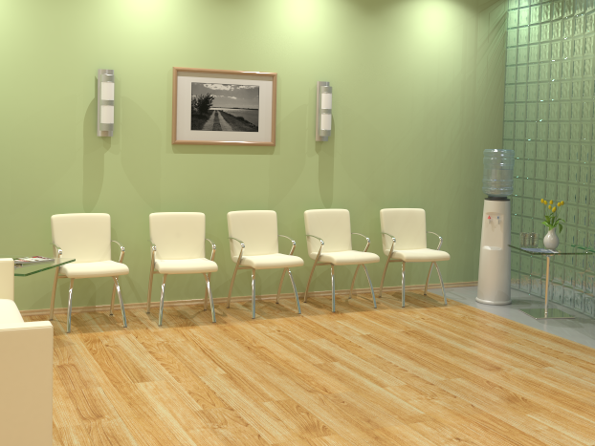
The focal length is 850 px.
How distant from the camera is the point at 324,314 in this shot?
7.62 meters

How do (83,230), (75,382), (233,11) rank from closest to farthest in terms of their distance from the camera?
(75,382) < (83,230) < (233,11)

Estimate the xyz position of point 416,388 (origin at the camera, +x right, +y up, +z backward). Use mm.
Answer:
(769, -1063, -5486)

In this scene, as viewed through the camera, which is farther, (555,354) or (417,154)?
(417,154)

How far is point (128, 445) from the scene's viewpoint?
4473mm

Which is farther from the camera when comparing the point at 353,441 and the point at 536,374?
the point at 536,374

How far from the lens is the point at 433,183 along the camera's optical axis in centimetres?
884

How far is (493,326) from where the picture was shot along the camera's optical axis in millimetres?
7267

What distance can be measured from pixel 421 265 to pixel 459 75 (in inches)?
80.7

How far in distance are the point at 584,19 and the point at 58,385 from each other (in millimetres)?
5539

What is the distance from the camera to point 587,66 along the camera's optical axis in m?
7.65

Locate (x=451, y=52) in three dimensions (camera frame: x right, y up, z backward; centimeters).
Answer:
(161, 180, -875)

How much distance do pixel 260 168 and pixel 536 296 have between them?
3120 millimetres

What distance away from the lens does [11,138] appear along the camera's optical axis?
7199 millimetres

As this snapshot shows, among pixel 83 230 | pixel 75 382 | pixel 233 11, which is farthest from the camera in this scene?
pixel 233 11

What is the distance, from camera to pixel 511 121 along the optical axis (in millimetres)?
8951

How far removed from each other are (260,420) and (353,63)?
446 centimetres

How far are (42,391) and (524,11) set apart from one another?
664cm

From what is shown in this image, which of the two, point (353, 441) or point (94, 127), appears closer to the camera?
point (353, 441)

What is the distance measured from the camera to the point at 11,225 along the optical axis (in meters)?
7.28

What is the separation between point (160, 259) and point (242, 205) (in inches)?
38.9

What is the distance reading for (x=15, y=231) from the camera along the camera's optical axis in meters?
7.30

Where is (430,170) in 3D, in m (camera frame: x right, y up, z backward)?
(1.40, 0.55, -8.81)
